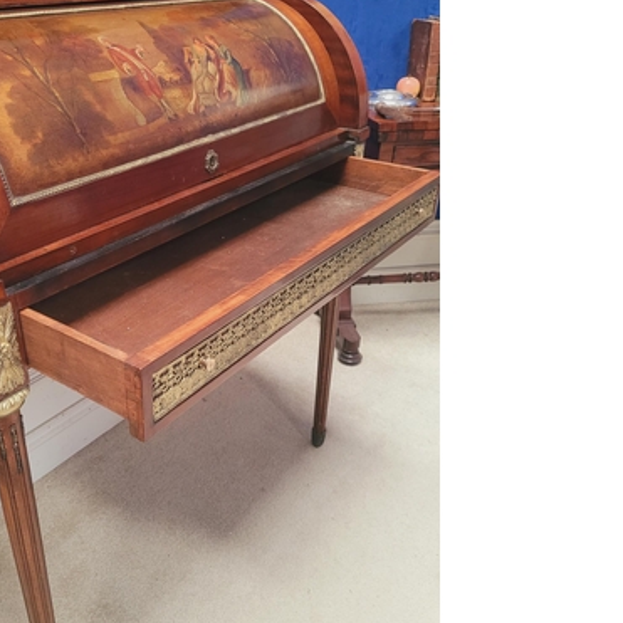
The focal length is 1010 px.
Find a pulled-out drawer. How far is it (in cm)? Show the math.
Pixel: (222, 289)
Edges: (51, 376), (437, 178)
Size in pixels = √((437 - 51)² + (376 - 178)²) = 434 px
Actual size ≈ 65.0 cm
Distance = focal length · actual size / size in pixels = 1010 · 65.0 / 434 = 151.3 cm
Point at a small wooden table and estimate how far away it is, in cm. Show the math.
Pixel: (400, 151)
Edges: (346, 363), (427, 108)
Size in pixels = √((427 - 346)² + (363 - 108)²) = 268 px
Actual size ≈ 68.6 cm
Distance = focal length · actual size / size in pixels = 1010 · 68.6 / 268 = 258.5 cm
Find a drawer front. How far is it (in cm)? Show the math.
Pixel: (282, 309)
Edges: (155, 400), (437, 198)
Size in pixels = √((437 - 155)² + (400 - 198)²) = 347 px
Actual size ≈ 49.8 cm
Distance = focal length · actual size / size in pixels = 1010 · 49.8 / 347 = 145.0 cm
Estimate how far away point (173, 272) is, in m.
1.596
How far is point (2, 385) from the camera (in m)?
1.383
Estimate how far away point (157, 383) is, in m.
1.285
